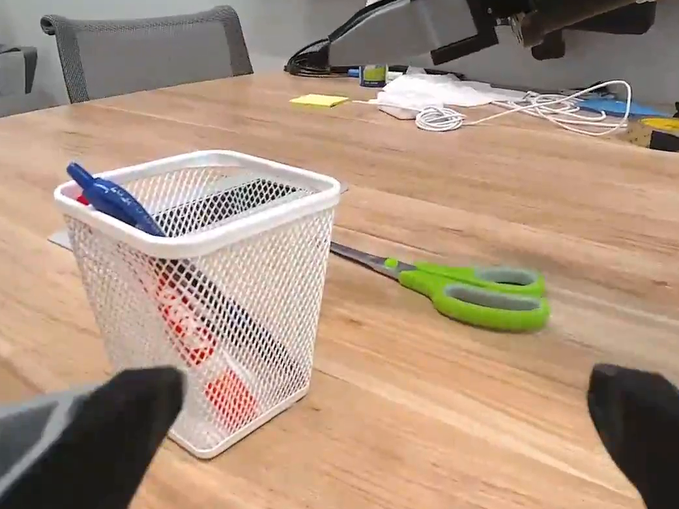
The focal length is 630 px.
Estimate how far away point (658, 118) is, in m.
0.90
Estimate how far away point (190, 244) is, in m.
0.22
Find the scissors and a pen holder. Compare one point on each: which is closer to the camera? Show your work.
Scissors: at (503, 300), depth ≈ 39.0 cm
Pen holder: at (214, 300), depth ≈ 23.8 cm
Compare the depths: 23.8 < 39.0
Answer: pen holder
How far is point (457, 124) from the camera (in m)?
0.90
